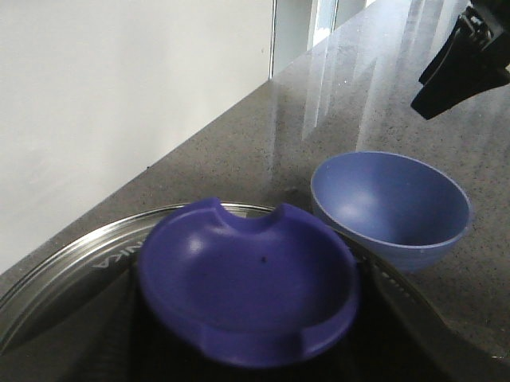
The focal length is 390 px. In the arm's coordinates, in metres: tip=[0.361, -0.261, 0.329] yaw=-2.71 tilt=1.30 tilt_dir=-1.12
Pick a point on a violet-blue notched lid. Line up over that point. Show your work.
Violet-blue notched lid: pixel (247, 286)
Where the gripper would land: (254, 286)
Error right in the picture ≈ -0.002 m
Error up in the picture ≈ -0.002 m
Picture right, in the arm's axes = (cos(yaw), sin(yaw)) = (cos(-2.71), sin(-2.71)) = (-0.908, -0.418)
Picture up, in the arm's axes = (-sin(yaw), cos(yaw)) = (0.418, -0.908)
Move = error right · picture right + error up · picture up = -0.002 · (-0.908, -0.418) + (-0.002) · (0.418, -0.908) = (0.001, 0.003) m
New position = tip + move = (0.361, -0.261) + (0.001, 0.003) = (0.362, -0.258) m
Distance to move = √(0.001² + 0.003²) = 0.003 m
Lined up to begin with (within 0.02 m)? 0.003 < 0.02, so yes
